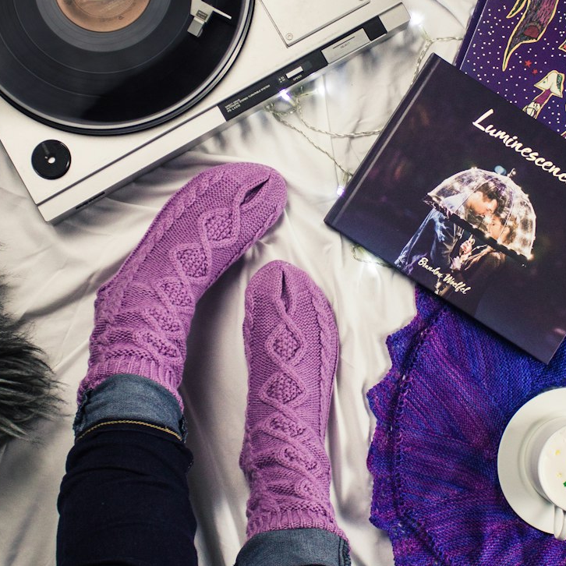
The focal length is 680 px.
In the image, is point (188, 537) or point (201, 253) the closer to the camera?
point (188, 537)

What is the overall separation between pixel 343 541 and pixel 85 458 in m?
0.30

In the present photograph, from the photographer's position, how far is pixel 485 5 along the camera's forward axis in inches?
33.0

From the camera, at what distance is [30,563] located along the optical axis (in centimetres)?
79

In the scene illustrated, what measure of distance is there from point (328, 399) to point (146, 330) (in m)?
0.24

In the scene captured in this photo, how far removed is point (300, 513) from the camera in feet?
2.44

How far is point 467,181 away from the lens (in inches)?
31.8

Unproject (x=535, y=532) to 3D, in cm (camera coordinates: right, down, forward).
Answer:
(29, 29, 76)

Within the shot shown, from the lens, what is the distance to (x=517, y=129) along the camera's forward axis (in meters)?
0.81

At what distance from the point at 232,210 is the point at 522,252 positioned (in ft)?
1.15

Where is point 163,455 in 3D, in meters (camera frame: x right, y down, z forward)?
(-0.13, 0.18, 0.72)

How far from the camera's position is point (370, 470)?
789 mm

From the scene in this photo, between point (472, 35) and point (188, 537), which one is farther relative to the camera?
point (472, 35)

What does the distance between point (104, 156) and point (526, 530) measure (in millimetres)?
641

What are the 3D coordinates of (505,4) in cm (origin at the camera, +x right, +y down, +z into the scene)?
(27, -34, 83)

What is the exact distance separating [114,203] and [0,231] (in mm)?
141

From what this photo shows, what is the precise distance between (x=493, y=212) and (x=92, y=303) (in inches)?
19.8

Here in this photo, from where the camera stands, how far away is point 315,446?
2.64 ft

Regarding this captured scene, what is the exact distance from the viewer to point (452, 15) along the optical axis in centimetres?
87

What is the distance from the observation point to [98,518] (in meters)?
0.67

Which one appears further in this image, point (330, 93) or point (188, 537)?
point (330, 93)
